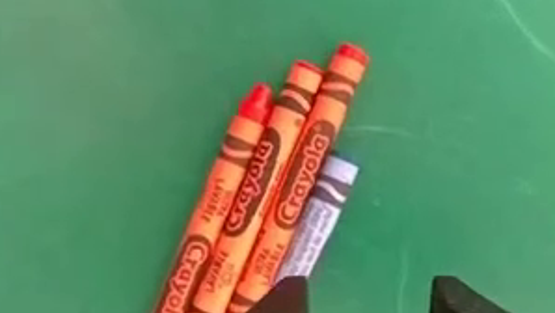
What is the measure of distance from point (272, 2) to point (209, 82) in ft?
0.09

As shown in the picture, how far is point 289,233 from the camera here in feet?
0.50

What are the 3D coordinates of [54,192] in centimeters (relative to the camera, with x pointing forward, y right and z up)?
(15.9, -5.6, -1.0)

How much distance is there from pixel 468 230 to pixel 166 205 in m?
0.08

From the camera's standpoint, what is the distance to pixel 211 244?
153 mm

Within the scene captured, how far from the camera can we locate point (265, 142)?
0.15 meters

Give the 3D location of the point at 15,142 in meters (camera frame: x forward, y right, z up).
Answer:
(0.159, -0.066, 0.003)

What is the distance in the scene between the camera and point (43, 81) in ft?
0.52

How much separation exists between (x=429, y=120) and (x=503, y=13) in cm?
3.5

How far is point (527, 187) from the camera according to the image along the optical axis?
0.16 meters

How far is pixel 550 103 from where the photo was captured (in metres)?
0.16

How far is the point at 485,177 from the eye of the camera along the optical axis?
6.33 inches

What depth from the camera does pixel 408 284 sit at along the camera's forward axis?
0.16 meters

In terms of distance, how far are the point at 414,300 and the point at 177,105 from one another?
81 millimetres

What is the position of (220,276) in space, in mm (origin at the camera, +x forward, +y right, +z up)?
(151, -14, -30)

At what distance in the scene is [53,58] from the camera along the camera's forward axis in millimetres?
160

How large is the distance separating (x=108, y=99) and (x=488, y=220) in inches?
4.14

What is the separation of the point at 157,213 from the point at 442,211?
0.07 metres
